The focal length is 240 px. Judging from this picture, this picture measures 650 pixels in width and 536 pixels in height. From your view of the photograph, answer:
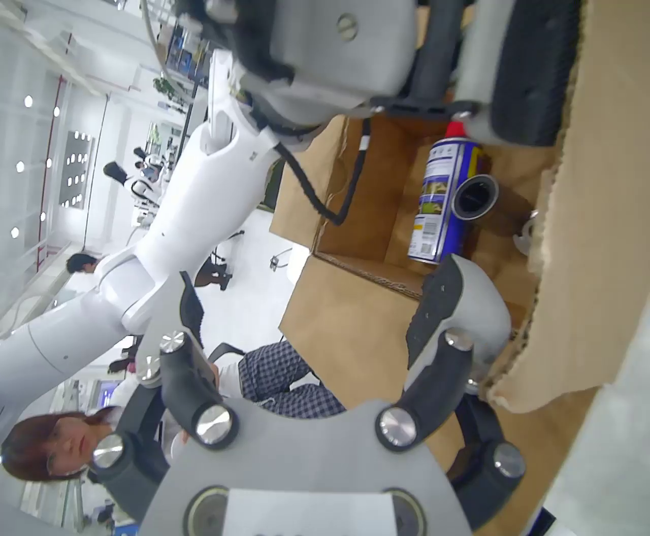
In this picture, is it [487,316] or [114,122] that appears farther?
[114,122]

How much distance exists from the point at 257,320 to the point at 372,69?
2262 millimetres

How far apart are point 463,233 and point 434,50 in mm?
258

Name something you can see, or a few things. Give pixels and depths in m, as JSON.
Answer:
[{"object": "blue spray can", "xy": [447, 198], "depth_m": 0.288}, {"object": "dark cylinder", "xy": [475, 195], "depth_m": 0.262}]

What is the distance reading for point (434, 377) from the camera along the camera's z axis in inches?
2.62

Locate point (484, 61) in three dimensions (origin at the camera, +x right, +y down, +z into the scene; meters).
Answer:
(0.060, -0.071, 0.078)

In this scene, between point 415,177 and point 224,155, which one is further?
point 415,177

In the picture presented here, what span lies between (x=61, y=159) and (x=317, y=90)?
707.0 cm

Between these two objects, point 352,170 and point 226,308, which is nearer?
point 352,170

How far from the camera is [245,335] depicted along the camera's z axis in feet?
7.615

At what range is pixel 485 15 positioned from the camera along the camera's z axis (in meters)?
0.074

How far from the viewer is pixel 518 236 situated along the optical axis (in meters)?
0.274

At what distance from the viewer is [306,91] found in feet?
0.319

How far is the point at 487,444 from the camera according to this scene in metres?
0.066

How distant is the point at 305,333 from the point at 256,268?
2.197 metres

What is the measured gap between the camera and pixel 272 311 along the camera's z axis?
2013 millimetres

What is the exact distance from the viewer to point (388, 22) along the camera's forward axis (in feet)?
0.275

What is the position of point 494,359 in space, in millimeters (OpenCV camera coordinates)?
(58, 31, 75)
